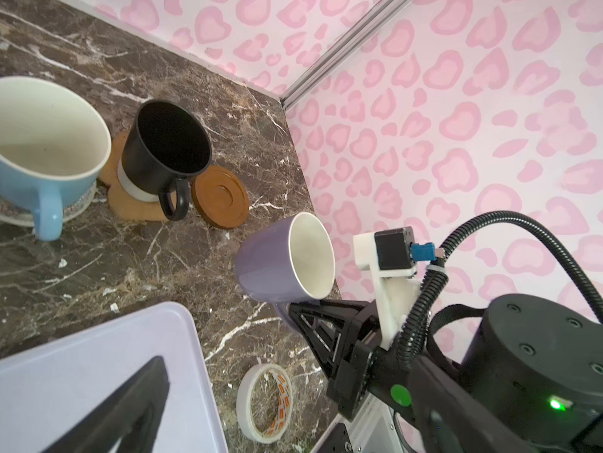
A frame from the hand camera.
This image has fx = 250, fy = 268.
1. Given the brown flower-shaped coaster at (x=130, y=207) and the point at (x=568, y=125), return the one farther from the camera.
The point at (x=568, y=125)
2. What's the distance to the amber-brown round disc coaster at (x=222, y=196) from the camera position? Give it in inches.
17.2 in
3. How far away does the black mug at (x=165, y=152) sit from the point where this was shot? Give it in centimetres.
34.5 cm
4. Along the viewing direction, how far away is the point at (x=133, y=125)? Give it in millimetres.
253 mm
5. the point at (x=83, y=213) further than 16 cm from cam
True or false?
True
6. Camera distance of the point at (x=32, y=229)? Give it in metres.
0.243 m
